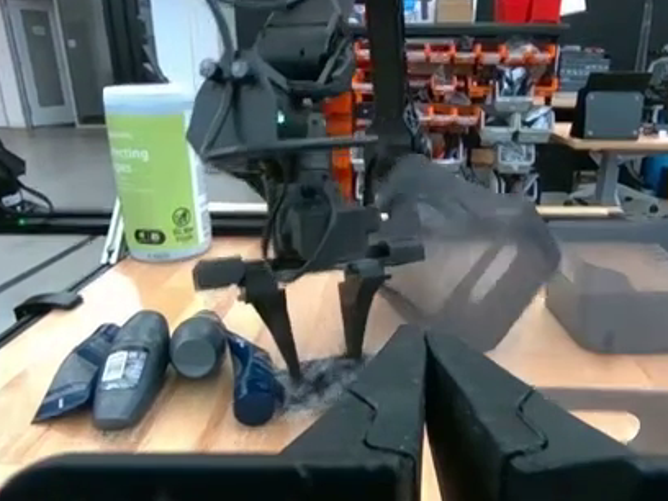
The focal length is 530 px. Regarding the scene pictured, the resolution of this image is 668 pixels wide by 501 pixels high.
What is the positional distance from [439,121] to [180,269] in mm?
1785

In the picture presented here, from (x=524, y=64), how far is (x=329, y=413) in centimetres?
231.5

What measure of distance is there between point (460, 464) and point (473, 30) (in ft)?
7.598

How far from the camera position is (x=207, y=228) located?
2.326 ft

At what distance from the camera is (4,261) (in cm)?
304.5

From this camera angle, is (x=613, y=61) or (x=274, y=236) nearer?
(x=274, y=236)

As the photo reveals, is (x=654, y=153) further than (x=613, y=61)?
No

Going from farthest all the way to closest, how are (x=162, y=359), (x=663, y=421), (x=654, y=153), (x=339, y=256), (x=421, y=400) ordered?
(x=654, y=153) → (x=162, y=359) → (x=339, y=256) → (x=663, y=421) → (x=421, y=400)

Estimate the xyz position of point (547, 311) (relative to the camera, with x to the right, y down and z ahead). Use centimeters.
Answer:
(21.5, 6.2, 52.1)

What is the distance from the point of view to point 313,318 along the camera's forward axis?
20.66 inches

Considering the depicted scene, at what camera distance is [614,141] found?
81.01 inches

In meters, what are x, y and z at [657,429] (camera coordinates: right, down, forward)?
(0.163, 0.091, 0.256)

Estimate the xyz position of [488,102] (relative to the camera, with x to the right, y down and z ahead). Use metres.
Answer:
(0.653, -0.622, 2.200)

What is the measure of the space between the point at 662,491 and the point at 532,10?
7.684ft

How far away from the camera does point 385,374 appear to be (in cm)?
8.0

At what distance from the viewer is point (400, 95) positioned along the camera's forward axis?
65.2 cm

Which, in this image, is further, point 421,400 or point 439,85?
point 439,85

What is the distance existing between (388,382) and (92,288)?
603 millimetres

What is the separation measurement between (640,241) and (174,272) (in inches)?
22.22

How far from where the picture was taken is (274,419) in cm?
37.9

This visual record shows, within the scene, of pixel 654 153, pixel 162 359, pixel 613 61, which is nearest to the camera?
pixel 162 359

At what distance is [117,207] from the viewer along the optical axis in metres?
0.705

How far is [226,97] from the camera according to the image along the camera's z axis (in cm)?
34.3
